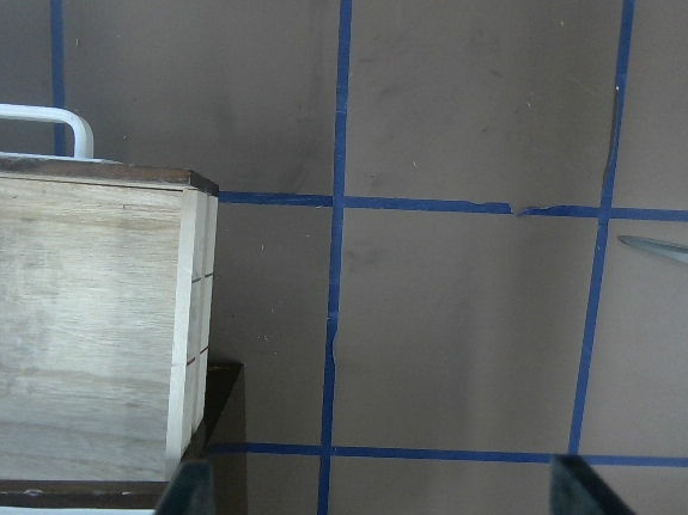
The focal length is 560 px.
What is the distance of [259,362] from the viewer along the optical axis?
0.518 m

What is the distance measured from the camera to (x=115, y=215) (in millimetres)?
383

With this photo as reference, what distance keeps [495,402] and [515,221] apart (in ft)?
0.566

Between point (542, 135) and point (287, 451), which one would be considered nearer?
point (542, 135)

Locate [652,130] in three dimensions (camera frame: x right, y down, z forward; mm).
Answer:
(269, -111, 490)

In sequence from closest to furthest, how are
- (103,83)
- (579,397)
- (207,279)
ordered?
(207,279) → (103,83) → (579,397)

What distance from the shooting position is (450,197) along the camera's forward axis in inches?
19.55

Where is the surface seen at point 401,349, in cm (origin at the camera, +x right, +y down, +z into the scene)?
(5.4, 8.6, 51.8)

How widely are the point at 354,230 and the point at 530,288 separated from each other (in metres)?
0.170

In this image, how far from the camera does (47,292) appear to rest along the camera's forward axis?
0.383 metres

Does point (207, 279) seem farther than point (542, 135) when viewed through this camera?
No

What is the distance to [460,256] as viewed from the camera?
1.658 ft

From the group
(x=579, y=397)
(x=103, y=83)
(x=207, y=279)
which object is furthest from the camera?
(x=579, y=397)

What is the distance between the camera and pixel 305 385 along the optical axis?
522 mm

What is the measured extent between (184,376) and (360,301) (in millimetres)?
207

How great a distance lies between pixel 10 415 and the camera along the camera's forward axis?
1.263ft

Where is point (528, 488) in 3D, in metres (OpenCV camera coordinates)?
(0.181, 0.227, 0.543)

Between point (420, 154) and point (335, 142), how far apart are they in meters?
0.075

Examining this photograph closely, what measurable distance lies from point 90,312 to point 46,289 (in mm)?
34

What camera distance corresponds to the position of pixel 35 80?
473 millimetres

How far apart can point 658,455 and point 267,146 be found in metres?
0.477

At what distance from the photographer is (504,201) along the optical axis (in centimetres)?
49.8
